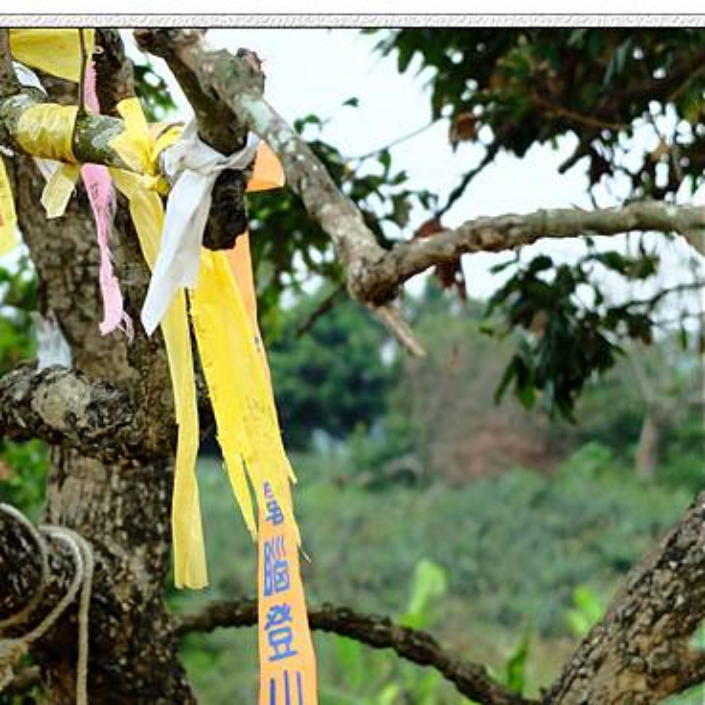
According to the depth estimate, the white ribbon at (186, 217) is 5.8 feet from the camera.
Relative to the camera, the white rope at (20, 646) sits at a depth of 8.0 feet.
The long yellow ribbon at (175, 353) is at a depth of 6.5 feet.
